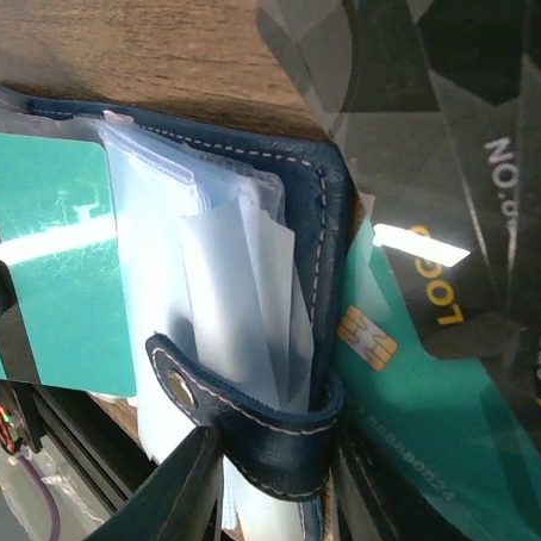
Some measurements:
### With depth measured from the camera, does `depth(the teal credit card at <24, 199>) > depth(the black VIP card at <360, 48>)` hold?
yes

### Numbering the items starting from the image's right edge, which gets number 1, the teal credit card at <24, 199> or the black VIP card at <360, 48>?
the black VIP card

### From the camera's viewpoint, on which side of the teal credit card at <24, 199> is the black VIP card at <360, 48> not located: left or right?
left

